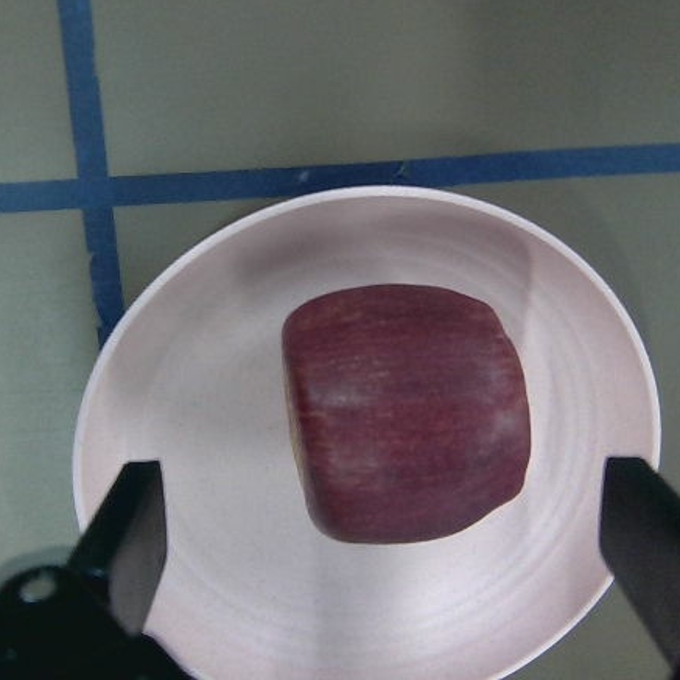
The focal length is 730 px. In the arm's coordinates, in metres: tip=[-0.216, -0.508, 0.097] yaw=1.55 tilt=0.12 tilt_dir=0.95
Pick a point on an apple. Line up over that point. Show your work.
Apple: at (405, 413)
Spot straight below the gripper: (366, 430)
Offset right in the image ≈ 0.010 m
Offset up in the image ≈ 0.004 m
Image right, in the arm's axes = (cos(yaw), sin(yaw)) = (cos(1.55), sin(1.55)) = (0.021, 1.000)
Image up, in the arm's axes = (-sin(yaw), cos(yaw)) = (-1.000, 0.021)
Move = offset right · image right + offset up · image up = 0.010 · (0.021, 1.000) + 0.004 · (-1.000, 0.021) = (-0.004, 0.010) m
Goal = tip + move = (-0.216, -0.508) + (-0.004, 0.010) = (-0.220, -0.498) m
Distance to move = √((-0.004)² + 0.010²) = 0.011 m
Lined up to begin with (within 0.02 m)? 0.011 < 0.02, so yes
